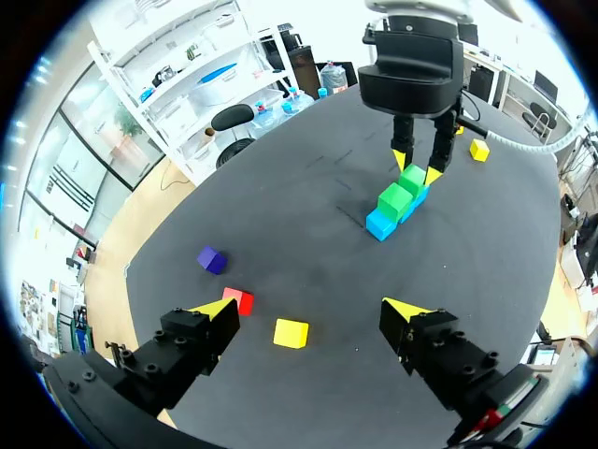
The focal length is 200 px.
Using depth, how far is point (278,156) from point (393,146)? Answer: 24cm.
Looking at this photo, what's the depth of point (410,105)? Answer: 10cm.
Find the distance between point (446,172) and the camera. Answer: 27cm.
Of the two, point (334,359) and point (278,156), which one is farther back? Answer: Point (278,156).
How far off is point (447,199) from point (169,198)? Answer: 228cm.
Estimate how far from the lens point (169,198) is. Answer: 173cm.
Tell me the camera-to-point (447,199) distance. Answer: 25cm.
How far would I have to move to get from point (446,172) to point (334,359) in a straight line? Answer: 33cm.
